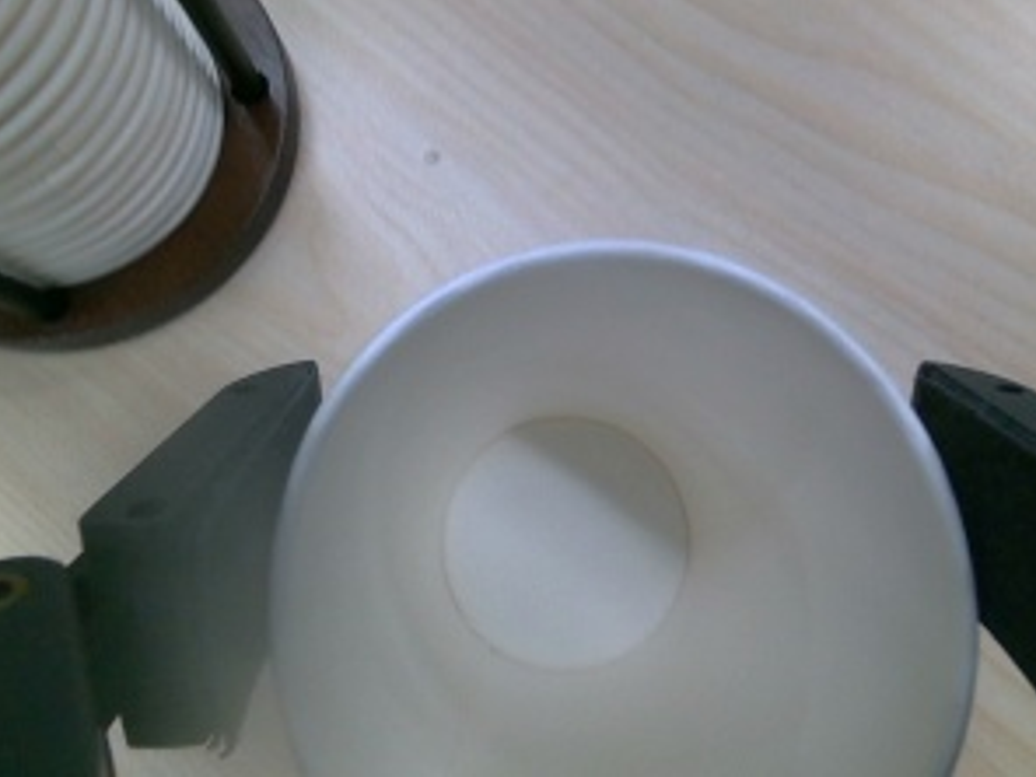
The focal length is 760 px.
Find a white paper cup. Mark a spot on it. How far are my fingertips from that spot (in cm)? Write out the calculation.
Where the fingertips would meet: at (604, 414), depth ≈ 11.2 cm
White paper cup: at (621, 565), depth ≈ 15.4 cm
Forward = object depth − fingertip depth = 15.4 − 11.2 = 4.2 cm
Right of the fingertips ≈ 0.7 cm
Down from the fingertips ≈ 3.4 cm
Total distance = √(forward² + right² + down²) = √(4.2² + 0.7² + 3.4²) = 5.4 cm
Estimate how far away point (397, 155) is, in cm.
18.0
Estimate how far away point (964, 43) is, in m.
0.190
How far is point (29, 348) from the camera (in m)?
0.167
